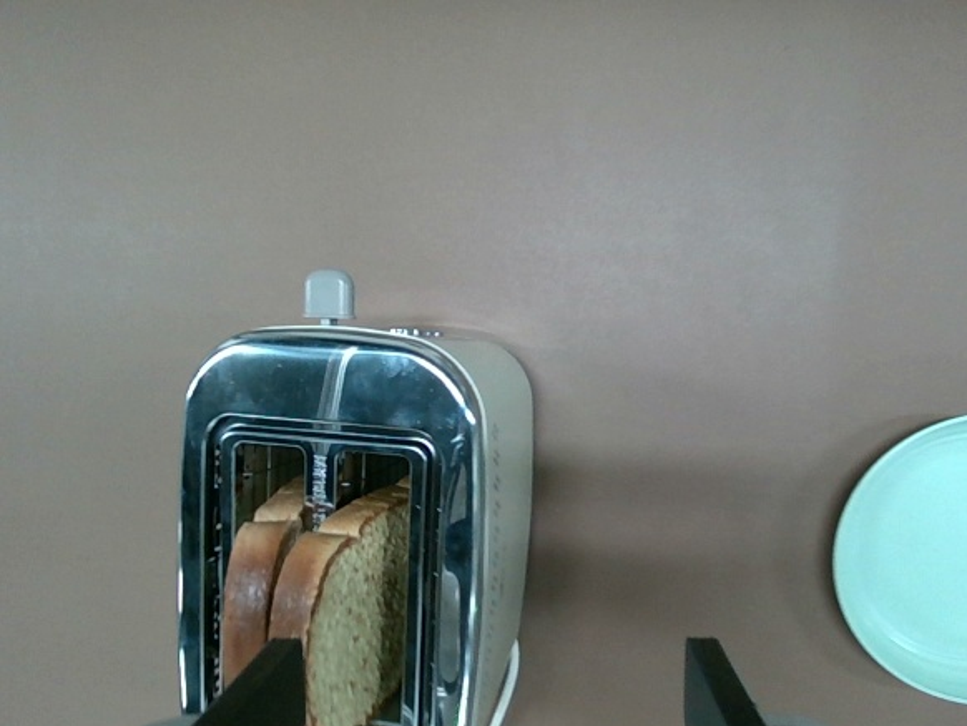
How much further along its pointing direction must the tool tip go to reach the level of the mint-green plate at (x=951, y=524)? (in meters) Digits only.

0.270

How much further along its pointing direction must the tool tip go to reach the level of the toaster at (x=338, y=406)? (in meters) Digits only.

0.138

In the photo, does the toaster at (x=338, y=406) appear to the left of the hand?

yes

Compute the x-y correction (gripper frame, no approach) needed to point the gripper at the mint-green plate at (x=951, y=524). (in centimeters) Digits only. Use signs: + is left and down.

(-29.3, 4.2)

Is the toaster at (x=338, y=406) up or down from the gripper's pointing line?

up

